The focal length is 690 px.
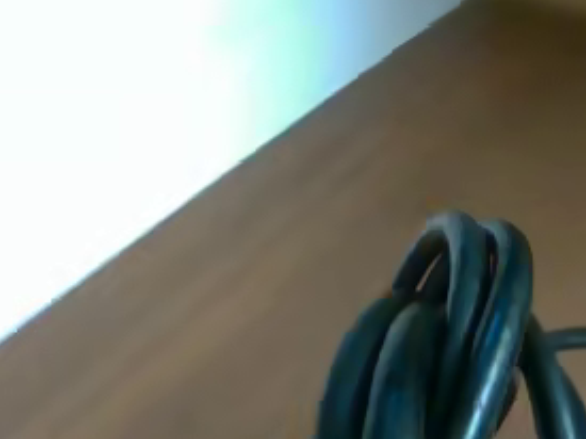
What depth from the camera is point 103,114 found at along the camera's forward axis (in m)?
0.570

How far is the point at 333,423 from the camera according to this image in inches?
3.32

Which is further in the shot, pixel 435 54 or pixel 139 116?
pixel 435 54

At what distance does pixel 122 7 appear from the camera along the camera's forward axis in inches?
21.61

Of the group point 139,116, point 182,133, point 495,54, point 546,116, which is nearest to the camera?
point 139,116

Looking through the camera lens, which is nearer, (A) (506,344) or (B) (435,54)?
(A) (506,344)

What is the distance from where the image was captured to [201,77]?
2.061ft

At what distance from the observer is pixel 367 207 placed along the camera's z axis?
0.620 meters

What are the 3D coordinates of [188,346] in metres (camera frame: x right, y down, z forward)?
(-0.076, 0.096, 0.530)

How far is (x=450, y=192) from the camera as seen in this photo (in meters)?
0.619

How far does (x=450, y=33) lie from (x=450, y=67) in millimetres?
82

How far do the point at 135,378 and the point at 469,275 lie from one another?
454mm

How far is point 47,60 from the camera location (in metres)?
0.523

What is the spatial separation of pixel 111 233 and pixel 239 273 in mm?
118

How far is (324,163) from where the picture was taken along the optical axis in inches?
26.68

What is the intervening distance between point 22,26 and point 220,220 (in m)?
0.219

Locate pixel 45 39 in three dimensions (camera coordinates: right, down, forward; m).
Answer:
(-0.167, -0.123, 0.516)

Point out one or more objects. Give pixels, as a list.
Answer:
- cables [446, 380]
